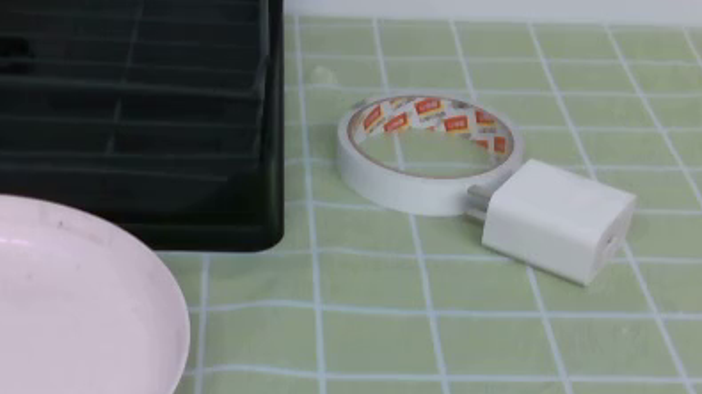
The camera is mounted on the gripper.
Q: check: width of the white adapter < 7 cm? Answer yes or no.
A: yes
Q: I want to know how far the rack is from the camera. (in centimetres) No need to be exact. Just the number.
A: 51
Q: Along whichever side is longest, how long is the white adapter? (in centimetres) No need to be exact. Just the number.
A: 7
